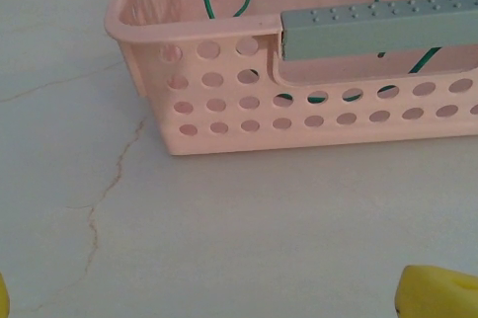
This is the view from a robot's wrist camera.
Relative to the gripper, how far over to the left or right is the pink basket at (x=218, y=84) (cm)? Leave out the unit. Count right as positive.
+0.8
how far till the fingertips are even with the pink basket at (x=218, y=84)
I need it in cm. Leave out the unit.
8.3
